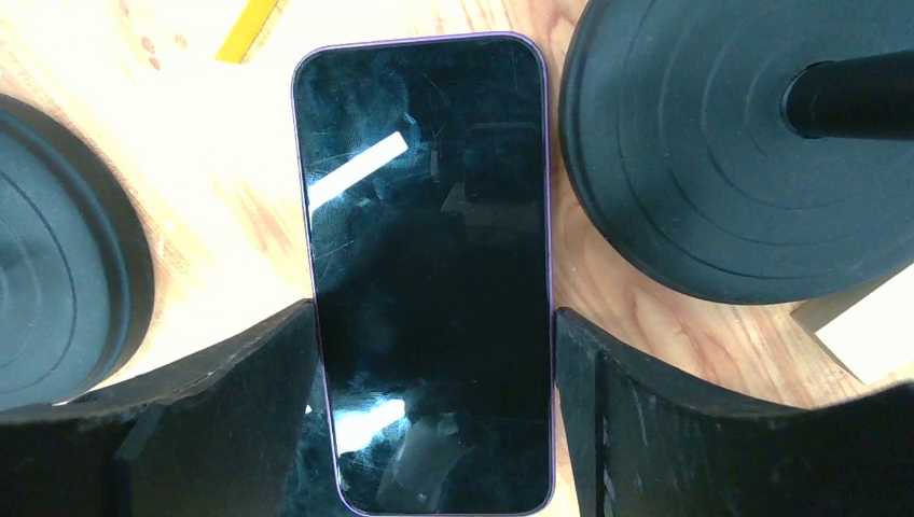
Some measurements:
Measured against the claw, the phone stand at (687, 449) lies right.
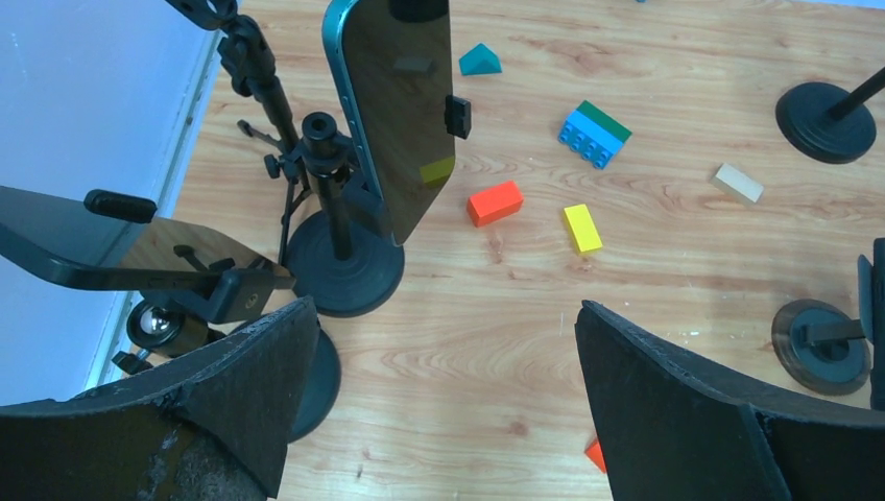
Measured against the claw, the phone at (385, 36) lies left.
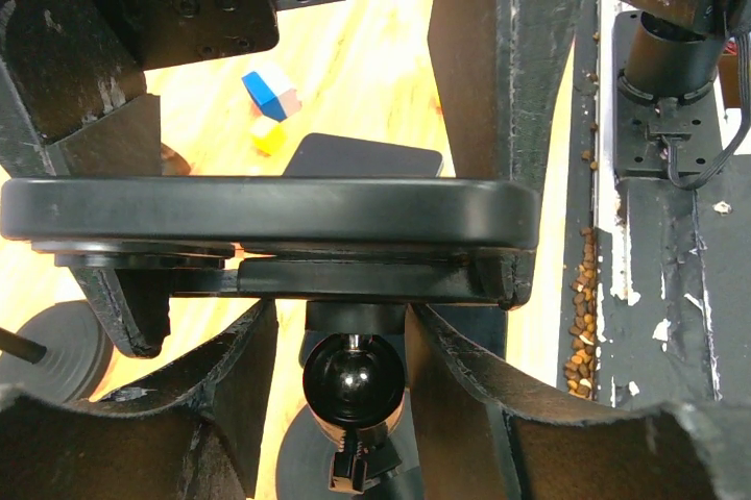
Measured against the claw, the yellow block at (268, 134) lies left.
